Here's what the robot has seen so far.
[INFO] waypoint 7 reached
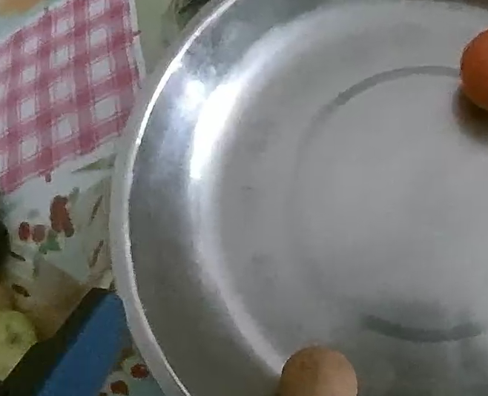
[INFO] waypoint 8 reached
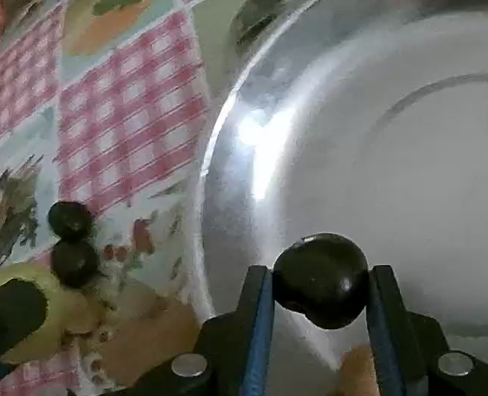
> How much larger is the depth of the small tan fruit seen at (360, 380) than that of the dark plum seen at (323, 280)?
32 millimetres
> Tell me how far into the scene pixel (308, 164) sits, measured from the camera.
209 millimetres
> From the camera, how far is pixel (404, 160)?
189 millimetres
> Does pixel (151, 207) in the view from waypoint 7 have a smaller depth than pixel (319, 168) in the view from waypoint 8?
yes
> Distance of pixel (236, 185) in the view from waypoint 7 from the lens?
190 millimetres
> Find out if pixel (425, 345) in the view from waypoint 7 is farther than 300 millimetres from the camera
no
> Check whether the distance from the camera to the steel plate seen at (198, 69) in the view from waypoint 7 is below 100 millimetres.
no
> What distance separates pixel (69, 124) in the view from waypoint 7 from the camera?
231 millimetres
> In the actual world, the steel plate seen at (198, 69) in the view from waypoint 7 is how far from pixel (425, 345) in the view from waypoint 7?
142 millimetres
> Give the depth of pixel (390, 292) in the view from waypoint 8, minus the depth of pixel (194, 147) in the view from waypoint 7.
-89 millimetres
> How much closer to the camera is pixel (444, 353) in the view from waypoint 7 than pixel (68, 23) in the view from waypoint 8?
223 millimetres
